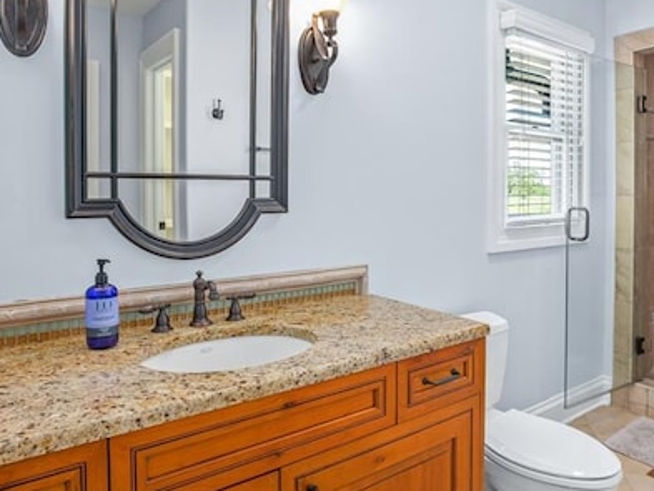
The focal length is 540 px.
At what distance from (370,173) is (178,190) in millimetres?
736

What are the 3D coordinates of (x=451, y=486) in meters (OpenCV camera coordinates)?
(0.35, 0.67, 1.53)

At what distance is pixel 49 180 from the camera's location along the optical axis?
4.80ft

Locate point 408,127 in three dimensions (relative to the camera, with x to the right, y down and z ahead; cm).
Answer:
(34, -48, 213)

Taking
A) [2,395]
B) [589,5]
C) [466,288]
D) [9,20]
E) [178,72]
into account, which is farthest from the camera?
[589,5]

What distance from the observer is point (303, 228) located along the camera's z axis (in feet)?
6.18

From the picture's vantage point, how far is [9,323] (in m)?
1.42

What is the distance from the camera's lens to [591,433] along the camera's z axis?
2.79 meters

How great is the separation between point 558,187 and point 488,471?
5.15 ft

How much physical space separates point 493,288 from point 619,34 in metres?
1.74

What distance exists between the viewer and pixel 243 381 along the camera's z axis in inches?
44.3

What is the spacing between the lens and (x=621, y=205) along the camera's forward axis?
2947 millimetres

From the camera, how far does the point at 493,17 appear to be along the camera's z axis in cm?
236

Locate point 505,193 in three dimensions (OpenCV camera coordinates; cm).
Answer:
(86, -25, 249)

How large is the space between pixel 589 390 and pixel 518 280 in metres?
0.93

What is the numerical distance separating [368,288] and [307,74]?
2.71 ft

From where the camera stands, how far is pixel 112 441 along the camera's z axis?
1.00m

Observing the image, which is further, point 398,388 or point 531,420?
point 531,420

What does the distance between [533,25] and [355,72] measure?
3.76ft

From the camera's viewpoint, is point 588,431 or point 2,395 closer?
point 2,395

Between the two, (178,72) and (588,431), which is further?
(588,431)

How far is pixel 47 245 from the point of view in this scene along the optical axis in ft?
4.84

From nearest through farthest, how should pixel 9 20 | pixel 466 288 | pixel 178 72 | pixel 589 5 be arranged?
pixel 9 20
pixel 178 72
pixel 466 288
pixel 589 5
